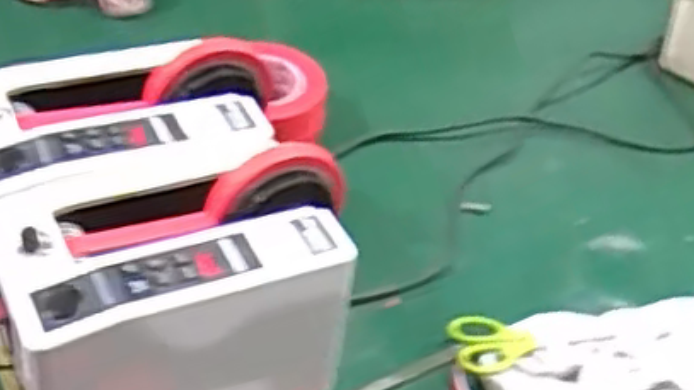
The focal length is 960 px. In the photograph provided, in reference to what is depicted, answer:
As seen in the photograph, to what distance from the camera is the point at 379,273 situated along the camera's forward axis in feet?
2.600

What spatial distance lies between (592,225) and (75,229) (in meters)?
0.475

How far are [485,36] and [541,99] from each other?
133mm

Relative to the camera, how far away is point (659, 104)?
43.11 inches

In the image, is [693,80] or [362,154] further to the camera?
[693,80]

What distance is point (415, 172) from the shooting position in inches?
35.63

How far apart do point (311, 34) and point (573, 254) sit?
37.8 centimetres

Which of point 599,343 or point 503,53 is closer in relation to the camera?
point 599,343

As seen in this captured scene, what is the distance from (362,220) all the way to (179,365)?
27.8 cm

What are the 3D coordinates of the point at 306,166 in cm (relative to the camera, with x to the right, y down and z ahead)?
(-2.7, -1.9, 64.5)

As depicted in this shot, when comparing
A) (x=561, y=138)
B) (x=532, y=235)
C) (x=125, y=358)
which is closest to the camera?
(x=125, y=358)

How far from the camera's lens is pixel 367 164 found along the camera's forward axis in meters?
0.905

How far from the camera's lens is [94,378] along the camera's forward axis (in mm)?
594

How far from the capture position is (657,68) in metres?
1.096

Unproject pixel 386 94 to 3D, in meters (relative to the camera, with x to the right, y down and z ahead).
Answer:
(0.039, -0.101, 0.970)

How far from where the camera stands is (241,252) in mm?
608

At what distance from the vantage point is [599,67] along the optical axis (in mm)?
1105

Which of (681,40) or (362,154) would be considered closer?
(362,154)

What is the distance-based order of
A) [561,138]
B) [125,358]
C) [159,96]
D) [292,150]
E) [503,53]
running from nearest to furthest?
1. [125,358]
2. [292,150]
3. [159,96]
4. [561,138]
5. [503,53]

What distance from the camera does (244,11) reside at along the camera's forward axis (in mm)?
1065

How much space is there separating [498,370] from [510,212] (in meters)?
0.207

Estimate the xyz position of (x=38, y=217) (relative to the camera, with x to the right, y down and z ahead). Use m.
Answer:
(-0.195, 0.014, 0.605)

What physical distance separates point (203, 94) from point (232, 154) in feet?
0.205
